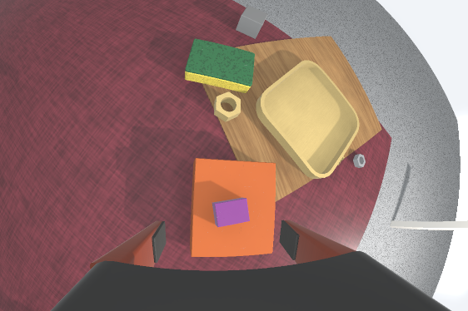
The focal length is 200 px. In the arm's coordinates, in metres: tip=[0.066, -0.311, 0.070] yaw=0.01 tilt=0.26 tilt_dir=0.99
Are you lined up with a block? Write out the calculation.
Block: at (231, 212)
Going straight down, the gripper lands at: (203, 213)
Error right in the picture ≈ 0.031 m
Error up in the picture ≈ 0.004 m
Picture right, in the arm's axes = (cos(yaw), sin(yaw)) = (cos(0.01), sin(0.01)) = (1.000, 0.010)
Picture up, in the arm's axes = (-sin(yaw), cos(yaw)) = (-0.010, 1.000)
Move = error right × picture right + error up × picture up = 0.031 × (1.000, 0.010) + 0.004 × (-0.010, 1.000) = (0.031, 0.004) m
New position = tip + move = (0.066, -0.311) + (0.031, 0.004) = (0.097, -0.307) m
Distance to move = √(0.031² + 0.004²) = 0.031 m
Lined up (within 0.02 m)? 0.031 ≥ 0.02, so no
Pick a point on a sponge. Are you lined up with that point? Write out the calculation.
Sponge: at (220, 66)
Going straight down, the gripper lands at: (203, 213)
Error right in the picture ≈ 0.024 m
Error up in the picture ≈ 0.221 m
Picture right, in the arm's axes = (cos(yaw), sin(yaw)) = (cos(0.01), sin(0.01)) = (1.000, 0.010)
Picture up, in the arm's axes = (-sin(yaw), cos(yaw)) = (-0.010, 1.000)
Move = error right × picture right + error up × picture up = 0.024 × (1.000, 0.010) + 0.221 × (-0.010, 1.000) = (0.022, 0.221) m
New position = tip + move = (0.066, -0.311) + (0.022, 0.221) = (0.088, -0.090) m
Distance to move = √(0.022² + 0.221²) = 0.222 m
Lined up (within 0.02 m)? 0.222 ≥ 0.02, so no
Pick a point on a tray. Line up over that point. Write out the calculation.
Tray: at (309, 118)
Going straight down, the gripper lands at: (203, 213)
Error right in the picture ≈ 0.200 m
Error up in the picture ≈ 0.157 m
Picture right, in the arm's axes = (cos(yaw), sin(yaw)) = (cos(0.01), sin(0.01)) = (1.000, 0.010)
Picture up, in the arm's axes = (-sin(yaw), cos(yaw)) = (-0.010, 1.000)
Move = error right × picture right + error up × picture up = 0.200 × (1.000, 0.010) + 0.157 × (-0.010, 1.000) = (0.198, 0.159) m
New position = tip + move = (0.066, -0.311) + (0.198, 0.159) = (0.264, -0.152) m
Distance to move = √(0.198² + 0.159²) = 0.254 m
Already lined up (within 0.02 m)? 0.254 ≥ 0.02, so no
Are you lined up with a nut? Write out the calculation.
Nut: at (232, 103)
Going straight down, the gripper lands at: (203, 213)
Error right in the picture ≈ 0.047 m
Error up in the picture ≈ 0.168 m
Picture right, in the arm's axes = (cos(yaw), sin(yaw)) = (cos(0.01), sin(0.01)) = (1.000, 0.010)
Picture up, in the arm's axes = (-sin(yaw), cos(yaw)) = (-0.010, 1.000)
Move = error right × picture right + error up × picture up = 0.047 × (1.000, 0.010) + 0.168 × (-0.010, 1.000) = (0.045, 0.168) m
New position = tip + move = (0.066, -0.311) + (0.045, 0.168) = (0.111, -0.143) m
Distance to move = √(0.045² + 0.168²) = 0.174 m
Lined up (within 0.02 m)? 0.174 ≥ 0.02, so no
